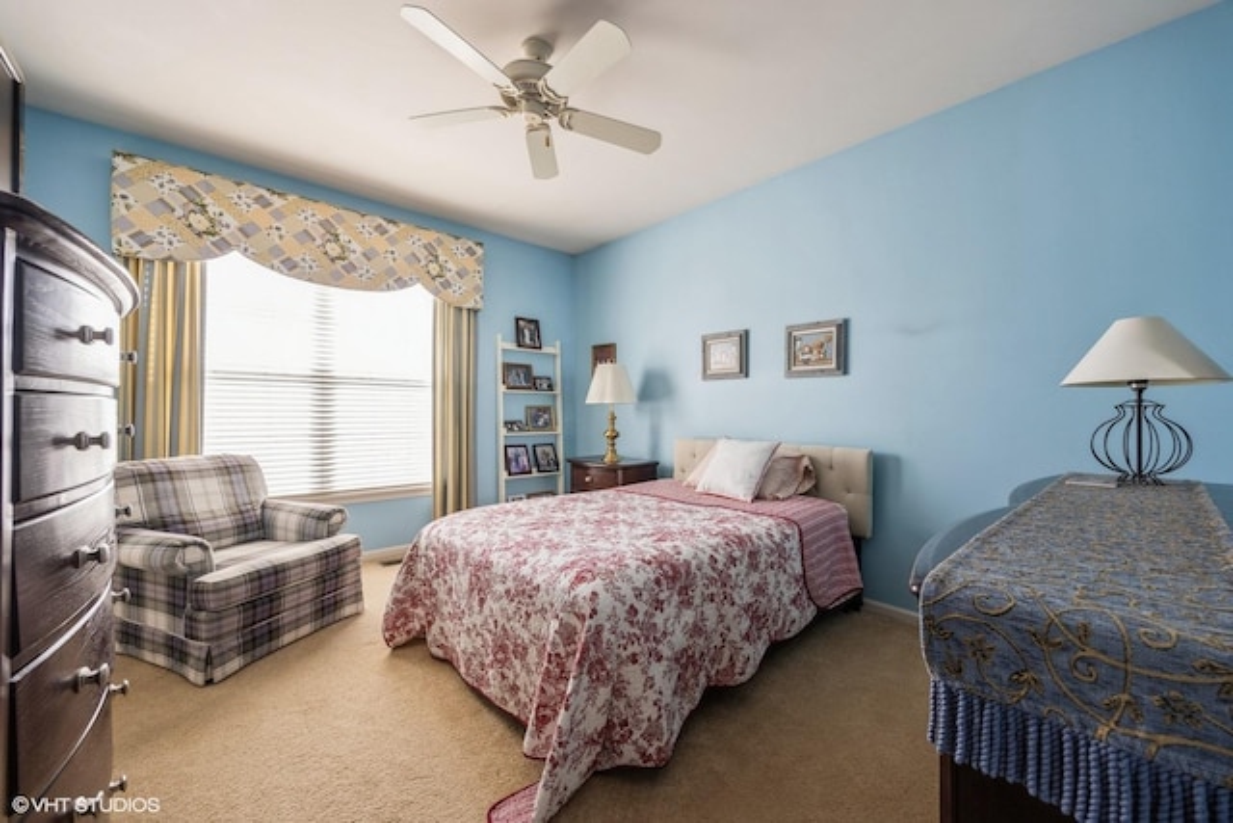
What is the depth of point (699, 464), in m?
3.258
